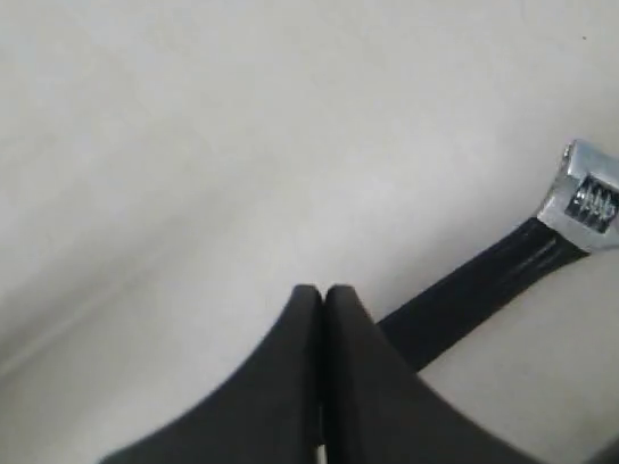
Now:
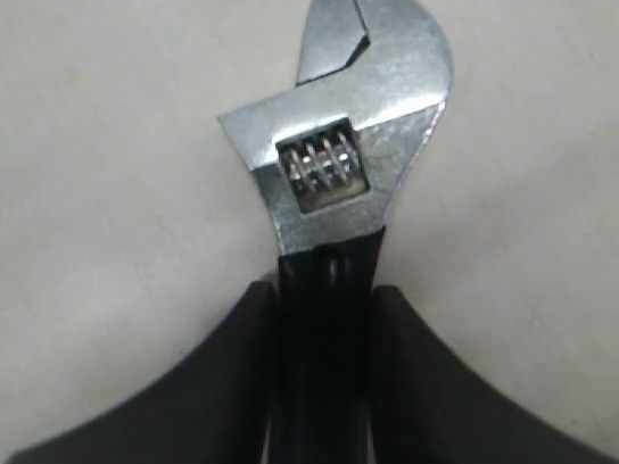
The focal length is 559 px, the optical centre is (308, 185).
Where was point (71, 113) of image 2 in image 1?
[256, 142]
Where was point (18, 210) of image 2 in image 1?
[231, 194]
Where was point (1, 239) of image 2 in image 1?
[222, 209]
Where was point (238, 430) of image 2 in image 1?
on the gripper
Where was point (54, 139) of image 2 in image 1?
[248, 156]
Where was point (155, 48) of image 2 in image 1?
[298, 106]
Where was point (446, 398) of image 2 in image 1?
on the gripper
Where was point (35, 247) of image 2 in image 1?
[239, 212]
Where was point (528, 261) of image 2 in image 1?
[507, 210]
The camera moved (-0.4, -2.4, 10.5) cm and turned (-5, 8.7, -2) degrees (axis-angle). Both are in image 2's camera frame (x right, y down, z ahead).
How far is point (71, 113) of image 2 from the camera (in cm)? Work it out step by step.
Same point in image 1: (256, 142)
Lens distortion: small
With the camera's turn undone = (256, 142) rotated by (5, -8.7, 2) degrees = (170, 87)
Disparity in x = 170 − 71 = 99 px
Pixels from centre = 170 − 308 = -138 px
Depth = (focal length × move right − pixels from centre × move ahead) / disparity = (559 × (-0.4) − (-138) × 10.5) / 99 = (-223.6 − (-1449)) / 99 = 1225.4 / 99 = 12.4 cm
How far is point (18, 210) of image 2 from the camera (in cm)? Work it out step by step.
Same point in image 1: (231, 194)
Lens distortion: small
With the camera's turn undone = (231, 194) rotated by (5, -8.7, 2) degrees = (142, 140)
Disparity in x = 142 − 18 = 124 px
Pixels from centre = 142 − 308 = -166 px
Depth = (focal length × move right − pixels from centre × move ahead) / disparity = (559 × (-0.4) − (-166) × 10.5) / 124 = (-223.6 − (-1743)) / 124 = 1519.4 / 124 = 12.3 cm
